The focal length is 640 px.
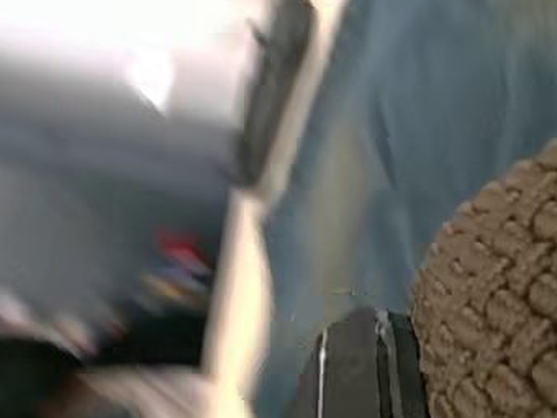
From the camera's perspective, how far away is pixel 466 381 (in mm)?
59

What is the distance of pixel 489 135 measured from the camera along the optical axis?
0.232 m

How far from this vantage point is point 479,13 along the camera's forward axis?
0.270 m

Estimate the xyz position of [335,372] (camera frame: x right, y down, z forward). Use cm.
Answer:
(0.6, 1.7, 6.5)

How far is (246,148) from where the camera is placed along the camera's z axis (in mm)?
712

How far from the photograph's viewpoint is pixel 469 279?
0.217ft

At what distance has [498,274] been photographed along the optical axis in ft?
0.202

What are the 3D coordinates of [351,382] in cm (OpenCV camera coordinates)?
(0.7, 1.8, 6.4)

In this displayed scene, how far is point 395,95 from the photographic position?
33.9 cm

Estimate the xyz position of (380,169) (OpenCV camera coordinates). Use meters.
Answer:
(0.052, -0.020, 0.324)

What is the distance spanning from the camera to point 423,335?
70 mm

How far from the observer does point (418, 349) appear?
0.069 meters
